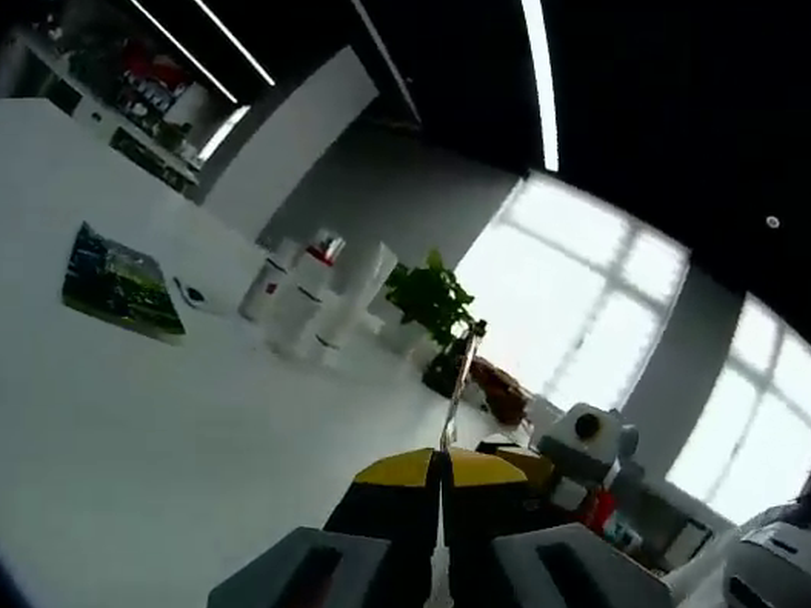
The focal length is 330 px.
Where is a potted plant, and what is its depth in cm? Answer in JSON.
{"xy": [428, 296], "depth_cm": 109.3}
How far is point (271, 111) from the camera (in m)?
2.19
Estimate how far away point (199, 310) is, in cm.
29.3
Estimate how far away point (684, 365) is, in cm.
189.0
